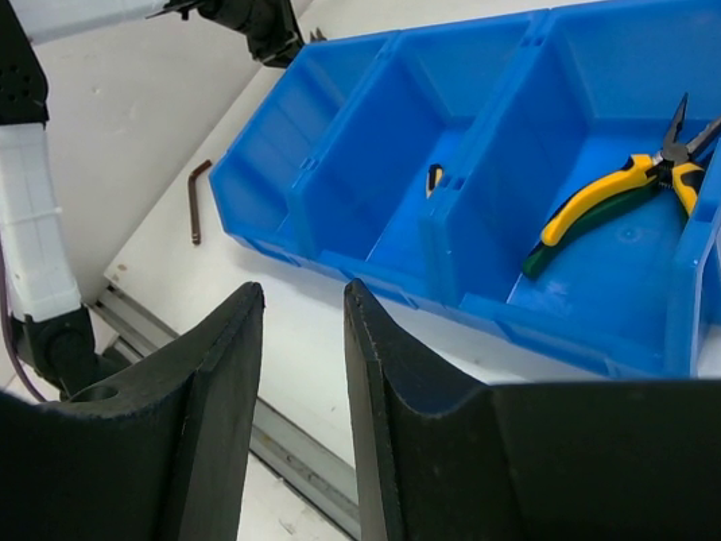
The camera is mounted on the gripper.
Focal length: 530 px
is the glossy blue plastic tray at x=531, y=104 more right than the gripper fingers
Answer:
Yes.
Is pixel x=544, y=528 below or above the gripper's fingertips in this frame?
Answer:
Below.
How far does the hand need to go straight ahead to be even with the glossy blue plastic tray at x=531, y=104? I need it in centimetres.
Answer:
23.5 centimetres.
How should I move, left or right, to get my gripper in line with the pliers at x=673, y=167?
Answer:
Right.
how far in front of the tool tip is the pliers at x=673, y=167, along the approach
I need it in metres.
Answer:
0.175 metres.
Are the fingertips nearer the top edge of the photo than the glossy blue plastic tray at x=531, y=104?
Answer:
No.
